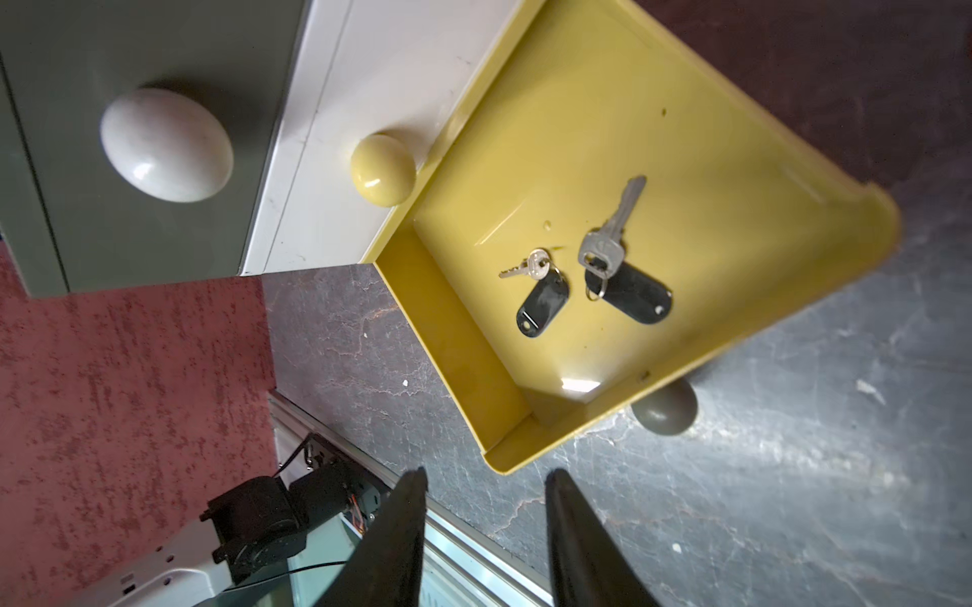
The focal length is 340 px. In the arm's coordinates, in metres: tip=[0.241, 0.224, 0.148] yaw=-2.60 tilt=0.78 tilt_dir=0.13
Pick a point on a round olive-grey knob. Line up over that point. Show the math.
Round olive-grey knob: pixel (664, 416)
Spot straight below the gripper: (643, 358)
Gap right in the image ≈ 0.022 m
Gap up in the image ≈ -0.011 m
Image right, in the arm's axes = (cos(yaw), sin(yaw)) = (cos(-2.60), sin(-2.60)) = (-0.857, -0.516)
Image up, in the arm's axes = (-sin(yaw), cos(yaw)) = (0.516, -0.857)
Move = gap right × image right + gap up × image up = 0.022 × (-0.857, -0.516) + (-0.011) × (0.516, -0.857) = (-0.025, -0.002) m
New position = tip + move = (0.241, 0.224) + (-0.025, -0.002) = (0.216, 0.222) m
Length of the move = √((-0.025)² + (-0.002)²) = 0.025 m
Already lined up (within 0.02 m)? 0.025 ≥ 0.02, so no
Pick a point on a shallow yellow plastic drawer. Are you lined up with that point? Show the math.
Shallow yellow plastic drawer: pixel (684, 158)
Spot straight below the gripper: (643, 358)
Gap right in the image ≈ 0.012 m
Gap up in the image ≈ 0.099 m
Image right, in the arm's axes = (cos(yaw), sin(yaw)) = (cos(-2.60), sin(-2.60)) = (-0.857, -0.516)
Image up, in the arm's axes = (-sin(yaw), cos(yaw)) = (0.516, -0.857)
Move = gap right × image right + gap up × image up = 0.012 × (-0.857, -0.516) + 0.099 × (0.516, -0.857) = (0.041, -0.091) m
New position = tip + move = (0.241, 0.224) + (0.041, -0.091) = (0.282, 0.133) m
Length of the move = √(0.041² + (-0.091)²) = 0.100 m
Lined up (within 0.02 m)? 0.100 ≥ 0.02, so no
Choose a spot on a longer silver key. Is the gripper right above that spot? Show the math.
Longer silver key: pixel (605, 247)
Spot straight below the gripper: (643, 358)
Gap right in the image ≈ -0.024 m
Gap up in the image ≈ 0.057 m
Image right, in the arm's axes = (cos(yaw), sin(yaw)) = (cos(-2.60), sin(-2.60)) = (-0.857, -0.516)
Image up, in the arm's axes = (-sin(yaw), cos(yaw)) = (0.516, -0.857)
Move = gap right × image right + gap up × image up = -0.024 × (-0.857, -0.516) + 0.057 × (0.516, -0.857) = (0.050, -0.036) m
New position = tip + move = (0.241, 0.224) + (0.050, -0.036) = (0.291, 0.188) m
Length of the move = √(0.050² + (-0.036)²) = 0.062 m
Lined up (within 0.02 m)? 0.062 ≥ 0.02, so no
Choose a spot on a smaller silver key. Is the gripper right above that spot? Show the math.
Smaller silver key: pixel (539, 265)
Spot straight below the gripper: (643, 358)
Gap right in the image ≈ -0.066 m
Gap up in the image ≈ 0.046 m
Image right, in the arm's axes = (cos(yaw), sin(yaw)) = (cos(-2.60), sin(-2.60)) = (-0.857, -0.516)
Image up, in the arm's axes = (-sin(yaw), cos(yaw)) = (0.516, -0.857)
Move = gap right × image right + gap up × image up = -0.066 × (-0.857, -0.516) + 0.046 × (0.516, -0.857) = (0.080, -0.005) m
New position = tip + move = (0.241, 0.224) + (0.080, -0.005) = (0.321, 0.219) m
Length of the move = √(0.080² + (-0.005)²) = 0.080 m
Lined up (within 0.02 m)? 0.080 ≥ 0.02, so no
